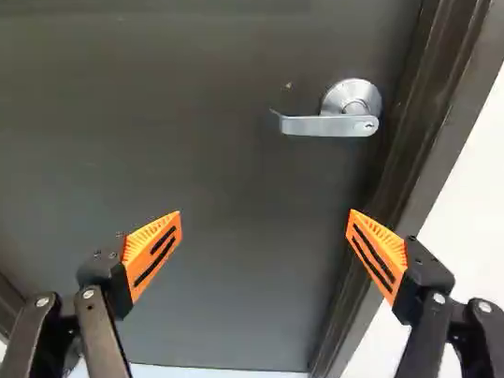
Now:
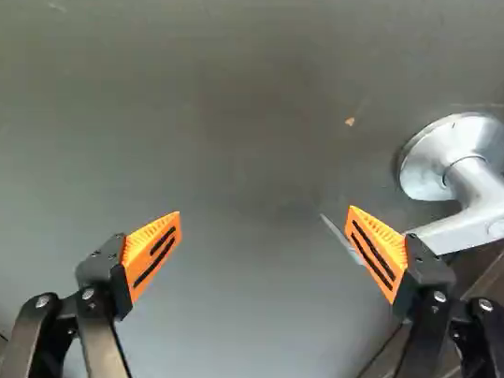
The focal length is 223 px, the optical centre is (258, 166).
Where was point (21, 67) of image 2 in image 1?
[93, 55]
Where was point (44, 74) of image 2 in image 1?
[108, 59]
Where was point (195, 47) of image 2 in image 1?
[199, 43]
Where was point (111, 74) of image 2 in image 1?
[150, 59]
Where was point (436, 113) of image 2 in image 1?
[335, 79]
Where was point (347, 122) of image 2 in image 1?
[287, 85]
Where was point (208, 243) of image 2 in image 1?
[206, 178]
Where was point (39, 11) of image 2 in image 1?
[110, 22]
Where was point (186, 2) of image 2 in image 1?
[195, 19]
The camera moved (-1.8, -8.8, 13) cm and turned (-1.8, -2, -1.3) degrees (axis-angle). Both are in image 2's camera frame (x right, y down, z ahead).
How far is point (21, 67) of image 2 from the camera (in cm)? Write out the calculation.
Same point in image 1: (93, 55)
Lens distortion: too large to triangulate
Depth by eye ≈ 17.9 cm
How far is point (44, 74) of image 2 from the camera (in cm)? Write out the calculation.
Same point in image 1: (108, 59)
Lens distortion: too large to triangulate
Depth by eye ≈ 18.0 cm
